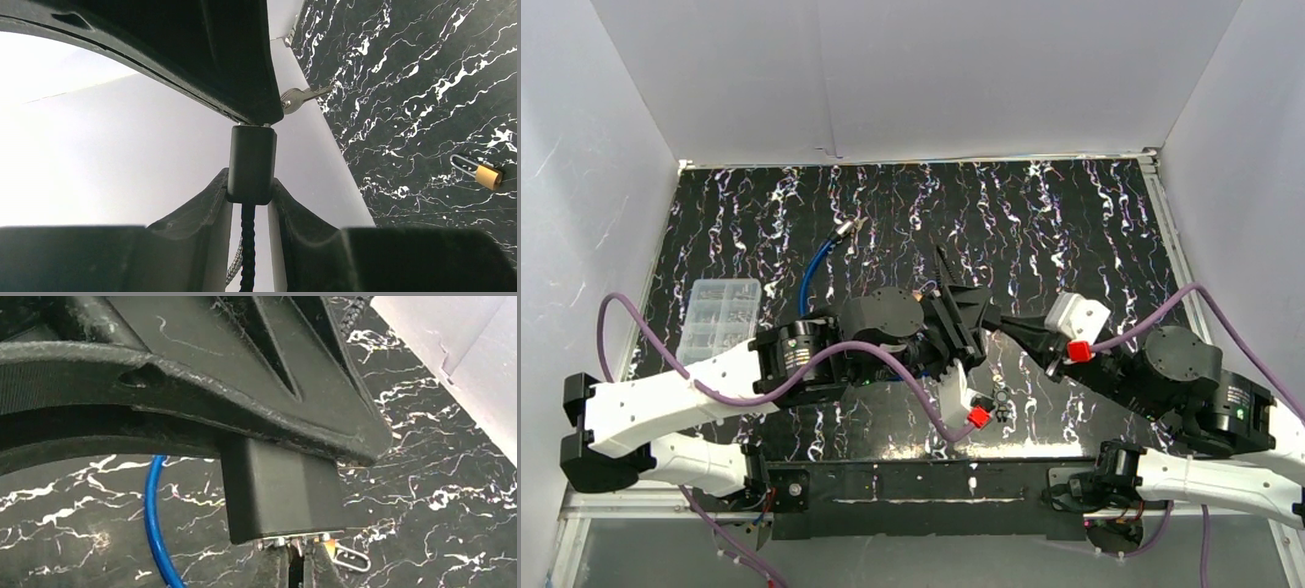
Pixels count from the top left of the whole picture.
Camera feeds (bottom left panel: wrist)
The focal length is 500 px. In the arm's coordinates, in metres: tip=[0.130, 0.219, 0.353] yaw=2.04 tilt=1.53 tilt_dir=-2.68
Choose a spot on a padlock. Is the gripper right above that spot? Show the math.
Padlock: at (347, 554)
Going straight down, the gripper lands at: (297, 553)
Gap right in the picture ≈ 0.165 m
Gap up in the picture ≈ 0.216 m
Picture right, in the arm's axes = (cos(yaw), sin(yaw)) = (cos(2.04), sin(2.04)) = (-0.452, 0.892)
Picture up, in the arm's axes = (-sin(yaw), cos(yaw)) = (-0.892, -0.452)
Move = gap right × picture right + gap up × picture up = 0.165 × (-0.452, 0.892) + 0.216 × (-0.892, -0.452) = (-0.267, 0.050) m
New position = tip + move = (0.130, 0.219) + (-0.267, 0.050) = (-0.137, 0.269) m
Distance to move = √((-0.267)² + 0.050²) = 0.272 m
Lined up (within 0.02 m)? 0.272 ≥ 0.02, so no
